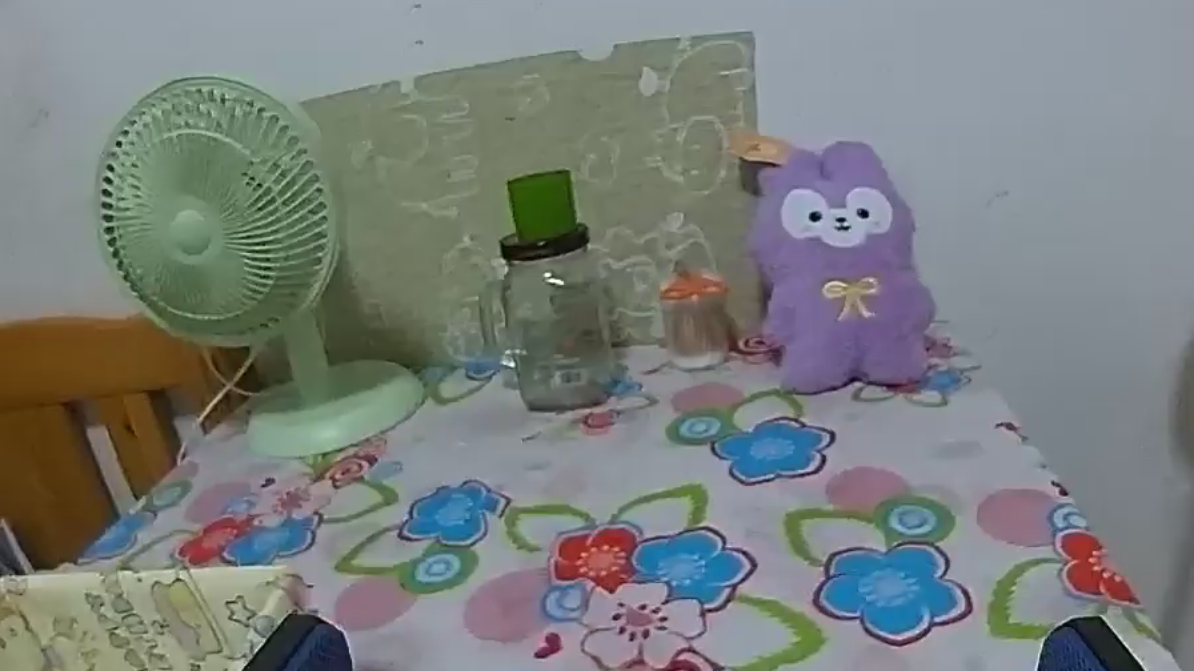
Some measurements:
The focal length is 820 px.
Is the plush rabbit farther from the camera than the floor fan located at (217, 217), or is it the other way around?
plush rabbit
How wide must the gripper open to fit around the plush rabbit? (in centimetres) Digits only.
12.1
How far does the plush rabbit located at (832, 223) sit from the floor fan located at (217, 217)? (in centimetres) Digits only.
47.7
